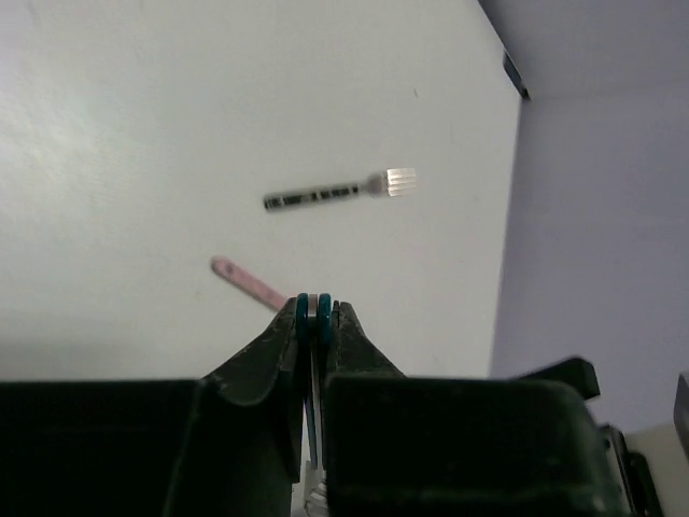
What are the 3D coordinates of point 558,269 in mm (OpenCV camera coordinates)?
(425, 14, 804)

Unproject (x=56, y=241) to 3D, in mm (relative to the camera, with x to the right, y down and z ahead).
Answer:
(-161, -12, 241)

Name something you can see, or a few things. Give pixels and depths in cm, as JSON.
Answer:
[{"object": "dark-handled fork", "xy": [339, 194], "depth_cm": 42.0}]

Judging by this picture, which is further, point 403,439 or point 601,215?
point 601,215

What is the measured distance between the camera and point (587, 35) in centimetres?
69.6

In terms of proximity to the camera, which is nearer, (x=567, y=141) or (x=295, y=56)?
(x=295, y=56)

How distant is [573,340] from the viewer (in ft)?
2.53

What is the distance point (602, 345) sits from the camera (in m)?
0.74

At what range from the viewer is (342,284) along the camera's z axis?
44.2 cm

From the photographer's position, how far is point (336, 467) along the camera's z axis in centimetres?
3.1

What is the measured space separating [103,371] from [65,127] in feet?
0.49

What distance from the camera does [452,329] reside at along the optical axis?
2.139ft

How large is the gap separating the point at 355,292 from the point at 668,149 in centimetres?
65.8

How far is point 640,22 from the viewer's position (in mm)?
652

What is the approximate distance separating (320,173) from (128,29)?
19.3cm

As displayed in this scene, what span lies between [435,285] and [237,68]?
1.290 ft

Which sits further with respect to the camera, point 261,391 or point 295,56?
point 295,56

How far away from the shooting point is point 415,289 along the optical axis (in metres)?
0.56
